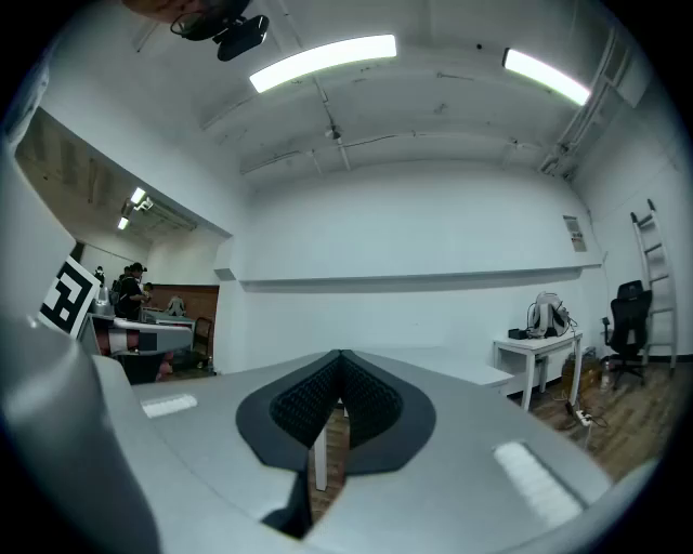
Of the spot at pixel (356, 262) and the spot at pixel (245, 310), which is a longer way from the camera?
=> spot at pixel (245, 310)
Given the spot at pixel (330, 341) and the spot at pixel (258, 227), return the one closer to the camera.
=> spot at pixel (330, 341)
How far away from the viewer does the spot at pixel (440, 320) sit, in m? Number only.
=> 1.40
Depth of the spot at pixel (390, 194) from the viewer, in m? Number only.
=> 1.73
